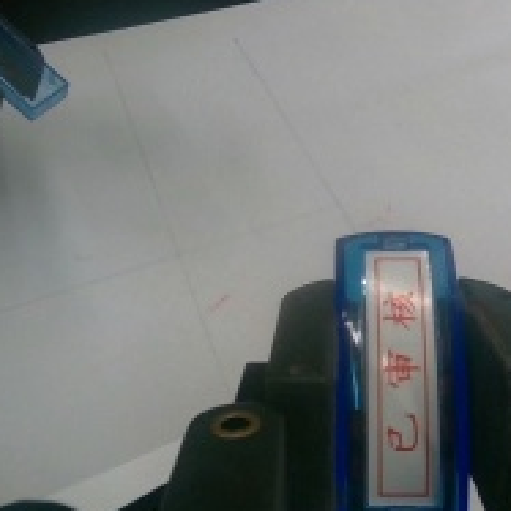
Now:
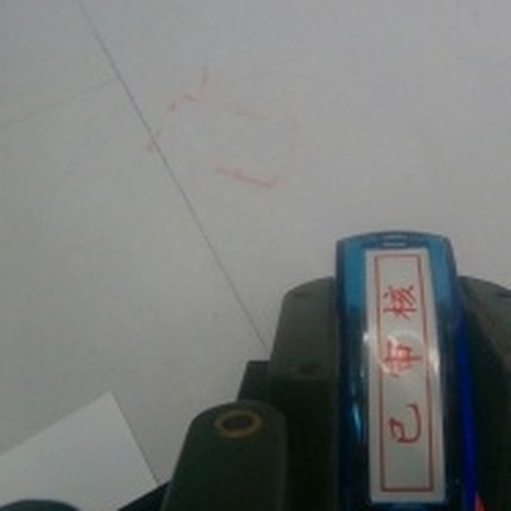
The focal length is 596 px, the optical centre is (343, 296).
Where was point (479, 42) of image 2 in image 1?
out of view
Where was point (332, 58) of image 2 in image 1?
[464, 208]
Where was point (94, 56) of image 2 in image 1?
[324, 196]
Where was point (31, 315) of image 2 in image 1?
hidden
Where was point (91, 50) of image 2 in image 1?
[322, 193]
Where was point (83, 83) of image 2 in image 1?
[318, 211]
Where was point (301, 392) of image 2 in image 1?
on the gripper
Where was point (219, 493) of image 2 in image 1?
on the gripper
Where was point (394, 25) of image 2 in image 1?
[501, 192]
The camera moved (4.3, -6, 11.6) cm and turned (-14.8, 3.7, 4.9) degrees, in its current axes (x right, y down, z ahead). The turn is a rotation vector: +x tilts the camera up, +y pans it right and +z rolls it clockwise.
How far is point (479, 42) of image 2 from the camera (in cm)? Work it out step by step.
In image 1: out of view, so can't triangulate
Depth ~ 19.9 cm
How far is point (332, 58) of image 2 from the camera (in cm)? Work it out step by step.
In image 1: (464, 208)
Lens distortion: small
With the camera's turn undone = (464, 208) rotated by (14.8, -3.7, -4.9) degrees = (417, 33)
Shift in x = 417 - 332 = 85 px
Pixels from centre = 417 - 343 = 74 px
Depth = (focal length * move right - pixels from centre * move ahead) / shift = (596 * 4.3 - 74 * 11.6) / 85 = (2562.8 - 858.4) / 85 = 1704.4 / 85 = 20.1 cm
